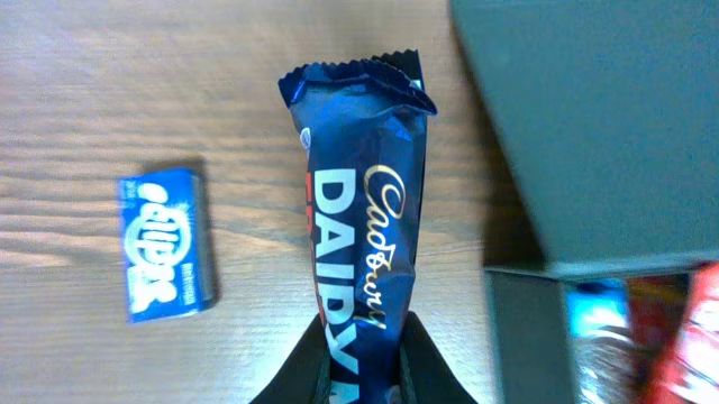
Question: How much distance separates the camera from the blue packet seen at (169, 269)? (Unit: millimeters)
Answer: 186

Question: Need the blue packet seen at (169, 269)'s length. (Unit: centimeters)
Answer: 7.5

